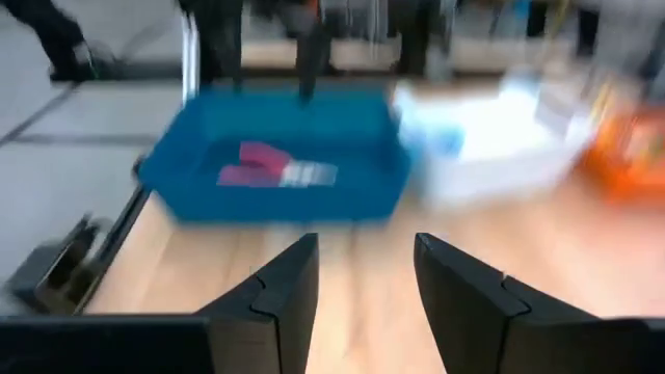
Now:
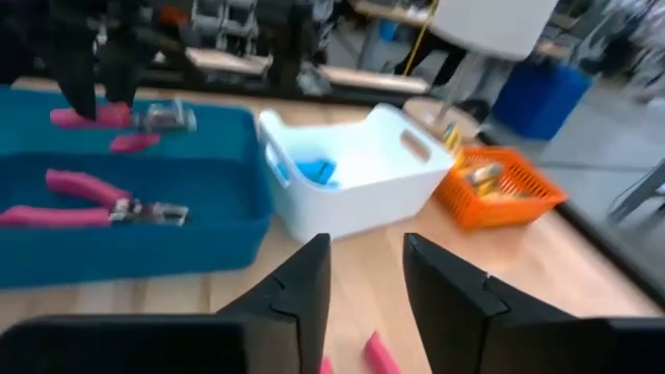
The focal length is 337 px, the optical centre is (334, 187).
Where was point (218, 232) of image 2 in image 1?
[365, 186]
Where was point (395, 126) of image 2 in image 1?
[528, 101]
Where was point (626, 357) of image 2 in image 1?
on the gripper
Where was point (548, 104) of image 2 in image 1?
out of view
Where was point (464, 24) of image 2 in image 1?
out of view
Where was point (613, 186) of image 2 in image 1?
out of view
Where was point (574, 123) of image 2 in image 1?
out of view
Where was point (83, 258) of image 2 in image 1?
[271, 200]
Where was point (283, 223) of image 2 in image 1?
[414, 189]
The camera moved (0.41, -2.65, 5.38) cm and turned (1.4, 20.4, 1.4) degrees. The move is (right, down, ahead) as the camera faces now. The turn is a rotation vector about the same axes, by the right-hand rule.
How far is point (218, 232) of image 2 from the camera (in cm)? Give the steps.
In image 1: (365, 186)
Lens distortion: small
With the camera's turn undone = (365, 186) rotated by (-1.4, -20.4, -1.4) degrees = (243, 195)
Disparity in y = 195 − 232 = -37 px
Pixels from centre = 195 − 187 = 8 px
Depth = (focal length × move down − pixels from centre × move ahead) ÷ disparity = (337 × (-2.65) − 8 × 5.38) ÷ (-37) = (-893.05 − 43.04) ÷ (-37) = -936.09 ÷ (-37) = 25.3 cm
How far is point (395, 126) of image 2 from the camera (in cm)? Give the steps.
In image 1: (528, 101)
Lens distortion: small
With the camera's turn undone = (528, 101) rotated by (-1.4, -20.4, -1.4) degrees = (388, 117)
Disparity in y = 117 − 126 = -9 px, too small to triangulate
Estimated depth ≈ 44.2 cm
